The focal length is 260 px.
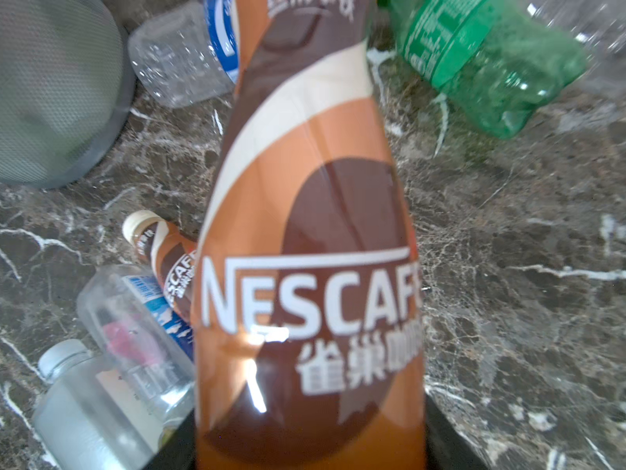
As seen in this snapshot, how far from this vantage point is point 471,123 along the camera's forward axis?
210 mm

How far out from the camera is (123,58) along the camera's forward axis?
278 millimetres

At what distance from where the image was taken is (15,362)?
0.286m

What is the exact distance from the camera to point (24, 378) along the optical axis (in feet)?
0.923

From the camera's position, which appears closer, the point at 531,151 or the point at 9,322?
the point at 531,151

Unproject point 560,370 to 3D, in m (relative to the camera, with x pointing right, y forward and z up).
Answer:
(0.172, 0.181, -0.088)

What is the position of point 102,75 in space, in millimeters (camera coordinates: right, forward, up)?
(-204, 256, 145)

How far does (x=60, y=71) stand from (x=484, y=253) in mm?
375

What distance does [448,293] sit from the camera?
201mm

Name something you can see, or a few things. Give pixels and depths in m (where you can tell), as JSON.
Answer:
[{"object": "bin", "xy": [22, 89], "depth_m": 0.209}, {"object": "brown-labelled bottle", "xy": [306, 244]}]

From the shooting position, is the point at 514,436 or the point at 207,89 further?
the point at 207,89

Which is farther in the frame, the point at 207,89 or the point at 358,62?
the point at 207,89

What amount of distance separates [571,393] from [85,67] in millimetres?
460

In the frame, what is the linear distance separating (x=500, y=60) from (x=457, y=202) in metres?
0.090

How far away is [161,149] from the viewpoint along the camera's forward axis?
0.901 feet

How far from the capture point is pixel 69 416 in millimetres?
198

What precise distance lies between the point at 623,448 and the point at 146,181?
42.9 cm

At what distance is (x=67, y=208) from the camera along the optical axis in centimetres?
29.3
